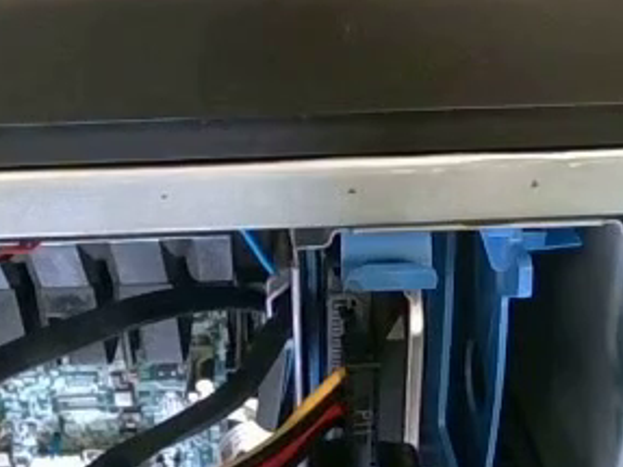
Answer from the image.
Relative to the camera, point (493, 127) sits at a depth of 12.6 centimetres.
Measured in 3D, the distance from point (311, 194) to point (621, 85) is 4.8 centimetres.
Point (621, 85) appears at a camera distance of 12.3 centimetres.
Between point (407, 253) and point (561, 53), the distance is 4.5 centimetres.
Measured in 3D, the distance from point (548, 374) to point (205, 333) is 13.7 centimetres.
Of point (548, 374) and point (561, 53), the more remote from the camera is point (548, 374).
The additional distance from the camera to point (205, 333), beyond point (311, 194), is 18.8 centimetres.
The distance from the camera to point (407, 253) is 14.9 centimetres.
